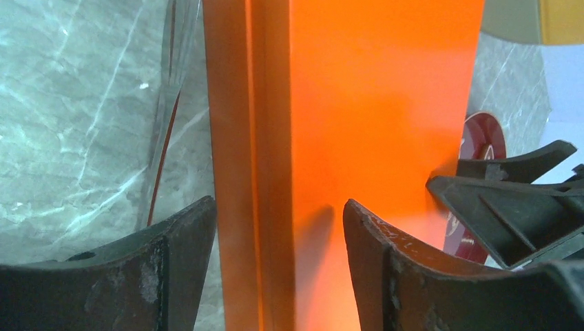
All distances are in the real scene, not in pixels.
- Length of the straight line joining point [361, 98] and point [135, 61]? No need to be exact. Say it as you would aloud.
- Twelve centimetres
- distance from camera to point [412, 187]? No need to be exact. Say it as you would aloud.
- Twenty-one centimetres
- Between point [145, 191] and point [67, 125], what's the distance? No need to be exact. Say it as you would aloud.
- Five centimetres
- which one closer to camera, point [145, 191] or point [67, 125]?
- Point [67, 125]
- Who's farther from the camera here, point [182, 162] or point [135, 61]?
- Point [182, 162]
- Say the depth of point [151, 133]. No need to be exact. Say it as you would aloud.
- Sixteen centimetres
- How far is point [361, 98] from where the picture was taken? No need to be exact. Say it as you would aloud.
- Fifteen centimetres
